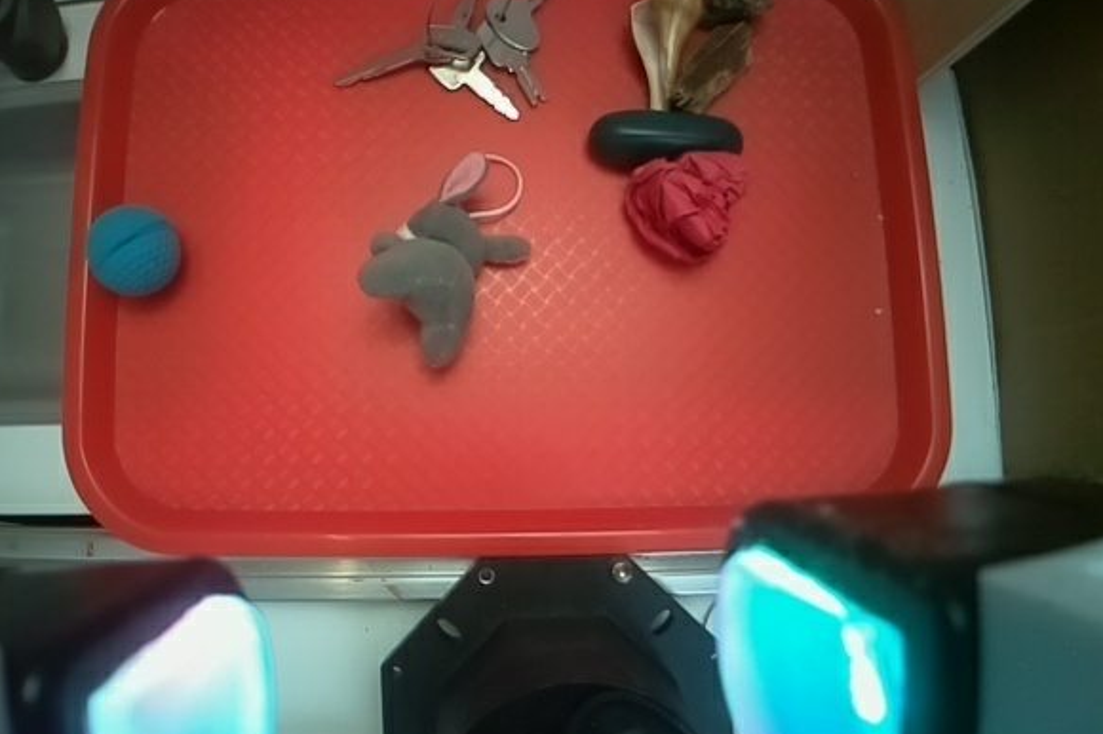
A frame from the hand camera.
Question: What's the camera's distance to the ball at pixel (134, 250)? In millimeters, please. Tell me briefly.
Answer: In camera coordinates, the ball at pixel (134, 250) has a depth of 284 mm.

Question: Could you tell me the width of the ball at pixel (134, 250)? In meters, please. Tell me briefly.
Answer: The real-world width of the ball at pixel (134, 250) is close to 0.041 m.

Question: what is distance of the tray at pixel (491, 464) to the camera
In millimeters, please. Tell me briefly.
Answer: The tray at pixel (491, 464) lies at roughly 303 mm from the camera.

